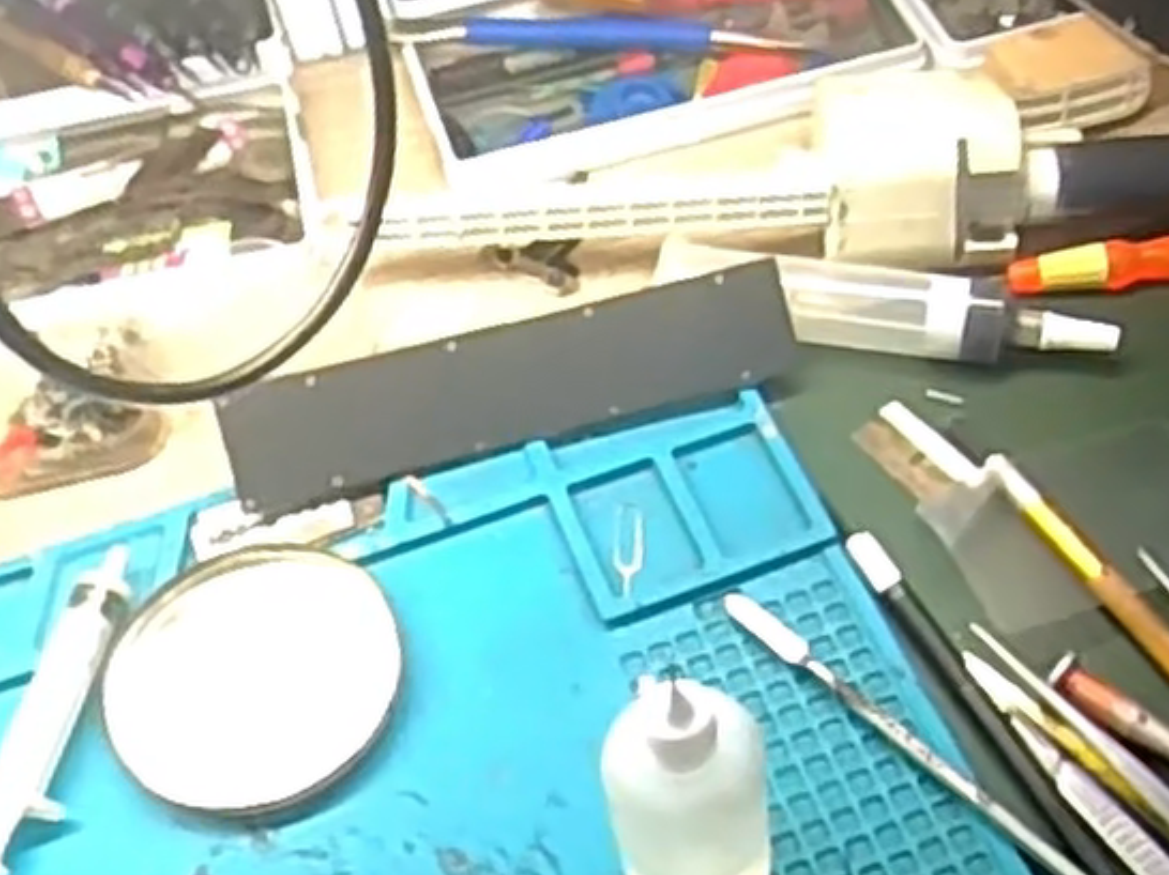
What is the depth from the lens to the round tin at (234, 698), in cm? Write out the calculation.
Edges: (101, 681), (403, 681)
True span parallel to the image plane ≈ 8.0 cm
Span in pixels = 403 − 101 = 302 px
Focal length ≈ 1530 px
Depth = focal length × true span ÷ span in pixels = 1530 × 8.0 ÷ 302 = 40.5 cm
